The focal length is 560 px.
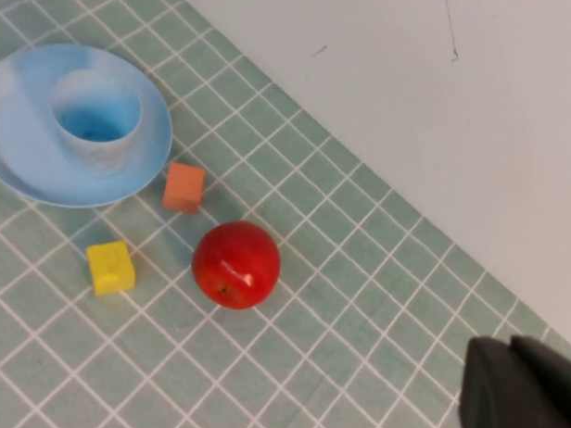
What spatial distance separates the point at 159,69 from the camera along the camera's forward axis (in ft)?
2.061

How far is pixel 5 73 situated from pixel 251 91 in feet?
0.844

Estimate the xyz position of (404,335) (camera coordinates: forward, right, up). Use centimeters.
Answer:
(59.7, 12.6, -13.0)

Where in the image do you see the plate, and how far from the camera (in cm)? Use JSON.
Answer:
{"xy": [25, 150], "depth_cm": 53.9}

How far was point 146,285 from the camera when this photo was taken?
531 millimetres

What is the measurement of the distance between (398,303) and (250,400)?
0.635 ft

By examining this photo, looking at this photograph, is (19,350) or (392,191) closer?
(19,350)

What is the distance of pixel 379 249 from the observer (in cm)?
62.7

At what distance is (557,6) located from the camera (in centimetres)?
40.5

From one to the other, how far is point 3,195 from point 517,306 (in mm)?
559

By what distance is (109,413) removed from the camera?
484mm

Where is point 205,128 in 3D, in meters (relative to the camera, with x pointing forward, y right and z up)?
(0.619, -0.089, 0.095)

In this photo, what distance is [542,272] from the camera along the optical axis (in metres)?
0.596

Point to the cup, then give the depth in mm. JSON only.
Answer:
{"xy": [97, 116], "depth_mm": 558}

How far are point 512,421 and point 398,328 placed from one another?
536 mm

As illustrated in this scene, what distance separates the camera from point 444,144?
0.562m

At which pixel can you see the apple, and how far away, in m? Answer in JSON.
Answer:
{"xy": [235, 263], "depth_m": 0.495}

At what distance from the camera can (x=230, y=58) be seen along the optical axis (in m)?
0.662
